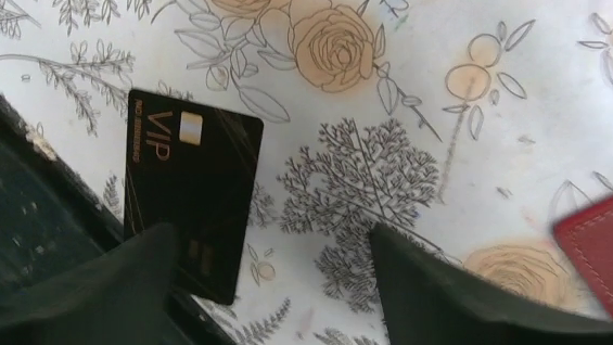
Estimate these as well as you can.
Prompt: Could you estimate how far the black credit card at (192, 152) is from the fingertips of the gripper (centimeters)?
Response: 4.5 cm.

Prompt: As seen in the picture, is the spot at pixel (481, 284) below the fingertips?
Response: Yes.

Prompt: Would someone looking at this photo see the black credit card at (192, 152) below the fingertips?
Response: No.

